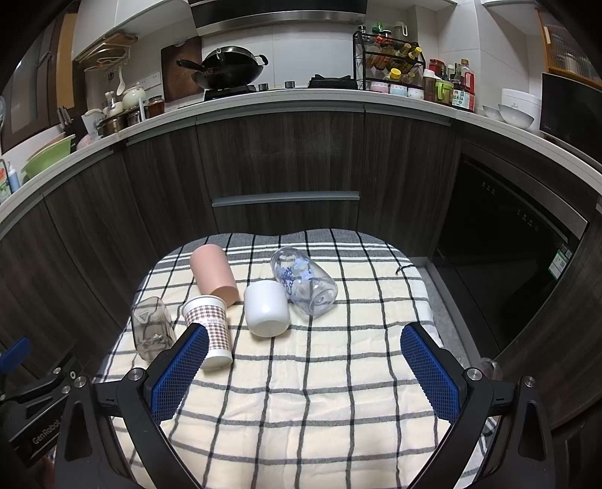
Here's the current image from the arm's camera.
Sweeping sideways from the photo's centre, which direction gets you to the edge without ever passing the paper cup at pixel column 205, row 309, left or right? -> right
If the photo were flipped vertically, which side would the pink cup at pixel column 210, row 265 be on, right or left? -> left
